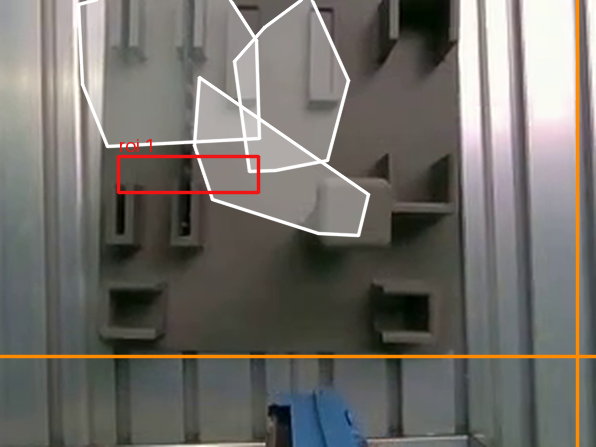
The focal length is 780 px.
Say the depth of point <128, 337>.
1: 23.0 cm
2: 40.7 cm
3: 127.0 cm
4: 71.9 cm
2: 40.7 cm
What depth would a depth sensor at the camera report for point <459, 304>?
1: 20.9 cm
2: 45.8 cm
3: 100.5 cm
2: 45.8 cm
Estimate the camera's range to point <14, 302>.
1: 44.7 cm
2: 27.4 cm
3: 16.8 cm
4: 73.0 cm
1: 44.7 cm
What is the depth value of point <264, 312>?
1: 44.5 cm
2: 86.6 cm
1: 44.5 cm
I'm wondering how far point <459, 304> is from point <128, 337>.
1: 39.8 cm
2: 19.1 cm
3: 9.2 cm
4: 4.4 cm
2: 19.1 cm
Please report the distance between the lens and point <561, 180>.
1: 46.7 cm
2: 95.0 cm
1: 46.7 cm
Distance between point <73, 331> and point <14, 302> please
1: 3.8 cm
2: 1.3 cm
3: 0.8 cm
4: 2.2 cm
1: 3.8 cm
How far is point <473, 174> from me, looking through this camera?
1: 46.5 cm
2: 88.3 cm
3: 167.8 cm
1: 46.5 cm
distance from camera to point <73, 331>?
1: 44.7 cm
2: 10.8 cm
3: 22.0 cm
1: 44.7 cm
